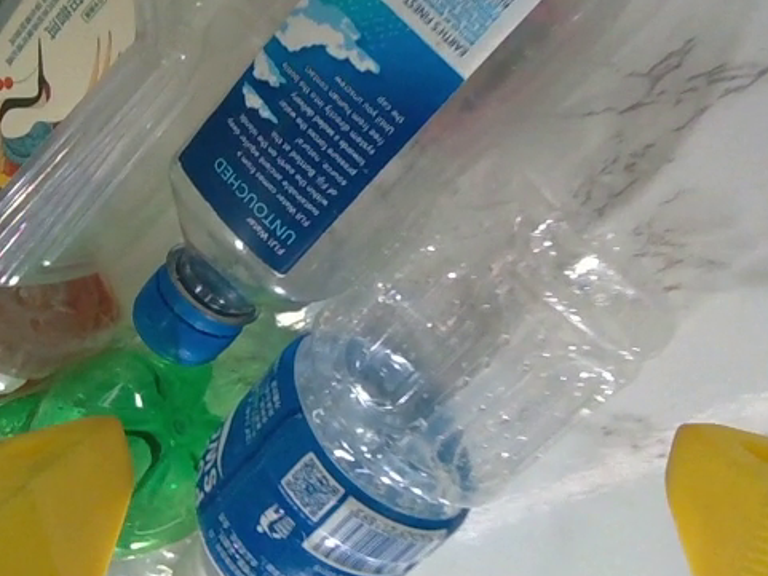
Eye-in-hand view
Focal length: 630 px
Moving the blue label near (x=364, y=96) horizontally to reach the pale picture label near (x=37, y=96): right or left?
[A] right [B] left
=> [B] left
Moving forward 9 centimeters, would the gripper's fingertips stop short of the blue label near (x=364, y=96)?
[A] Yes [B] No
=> [B] No
